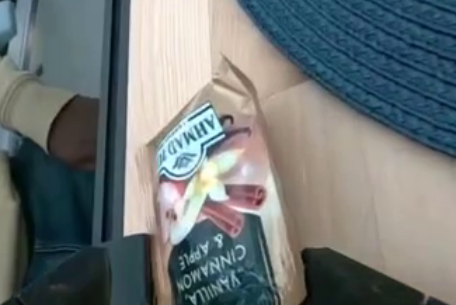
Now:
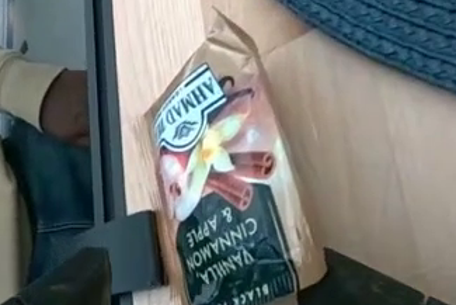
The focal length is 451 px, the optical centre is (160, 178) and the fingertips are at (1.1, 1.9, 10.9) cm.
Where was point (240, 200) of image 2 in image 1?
[232, 227]
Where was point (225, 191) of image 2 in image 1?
[218, 219]
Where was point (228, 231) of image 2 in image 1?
[218, 256]
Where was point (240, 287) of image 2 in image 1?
out of view
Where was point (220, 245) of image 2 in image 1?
[210, 269]
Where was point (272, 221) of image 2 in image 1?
[260, 248]
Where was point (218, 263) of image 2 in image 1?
[206, 286]
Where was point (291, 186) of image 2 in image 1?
[279, 218]
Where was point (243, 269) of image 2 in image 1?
[230, 292]
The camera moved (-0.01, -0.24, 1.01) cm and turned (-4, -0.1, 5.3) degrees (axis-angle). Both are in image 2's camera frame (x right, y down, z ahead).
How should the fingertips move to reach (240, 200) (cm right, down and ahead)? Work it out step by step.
In image 1: (232, 227)
Lens distortion: small
With the camera's turn undone = (232, 227) rotated by (4, 0.1, -5.3) degrees = (235, 189)
Parallax in y = 189 - 200 = -11 px
Pixels from centre = 189 - 178 = 11 px
Depth = (focal length * move down - pixels from centre * move ahead) / parallax = (451 * (-0.24) - 11 * 1.01) / (-11) = (-108.24 - 11.11) / (-11) = -119.35 / (-11) = 10.8 cm
Right of the camera = (x - centre x) * depth / focal length = (240 - 160) * 10.8 / 451 = 1.9 cm
Down from the camera = (y - centre y) * depth / focal length = (200 - 178) * 10.8 / 451 = 0.5 cm
From the fingertips = (right, down, depth) - fingertips = (1.9, 0.5, 10.8) - (1.1, 1.9, 10.9) = (0.8, -1.4, -0.1) cm
Between the fingers? maybe
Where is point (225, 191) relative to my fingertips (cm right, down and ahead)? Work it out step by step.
In image 1: (218, 219)
Lens distortion: small
With the camera's turn undone = (218, 219) rotated by (4, 0.1, -5.3) degrees = (221, 182)
Parallax in y = 182 - 191 = -9 px, too small to triangulate
Depth: about 11.1 cm
Right of the camera = (x - centre x) * depth / focal length = (225 - 160) * 11.1 / 451 = 1.6 cm
Down from the camera = (y - centre y) * depth / focal length = (191 - 178) * 11.1 / 451 = 0.3 cm
From the fingertips = (right, down, depth) - fingertips = (1.6, 0.3, 11.1) - (1.1, 1.9, 10.9) = (0.5, -1.6, 0.2) cm
Between the fingers? maybe
